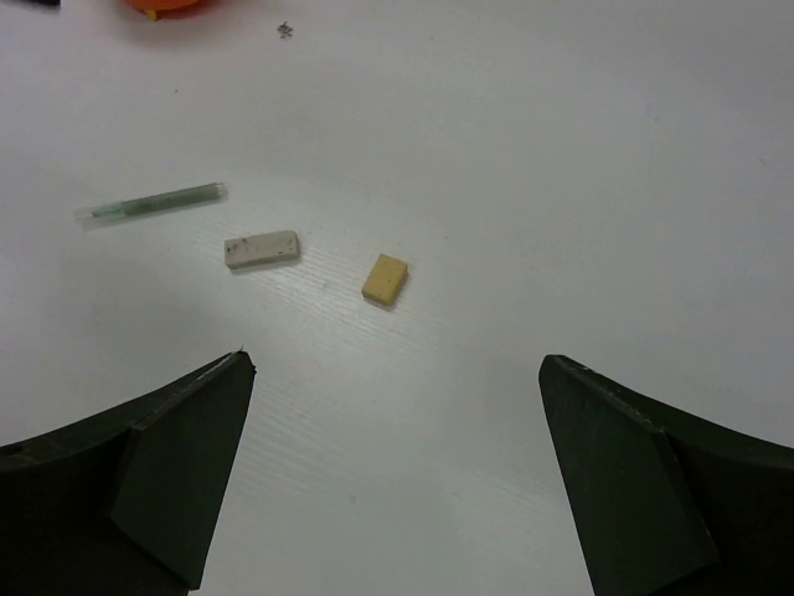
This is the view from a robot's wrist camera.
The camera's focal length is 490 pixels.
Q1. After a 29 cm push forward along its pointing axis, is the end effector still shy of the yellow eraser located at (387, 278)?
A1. No.

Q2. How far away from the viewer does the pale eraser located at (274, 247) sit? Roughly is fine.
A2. 36 cm.

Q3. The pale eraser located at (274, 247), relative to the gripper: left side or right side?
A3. Left.

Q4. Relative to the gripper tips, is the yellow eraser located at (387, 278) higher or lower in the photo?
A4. Higher.

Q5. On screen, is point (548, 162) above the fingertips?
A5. Yes.

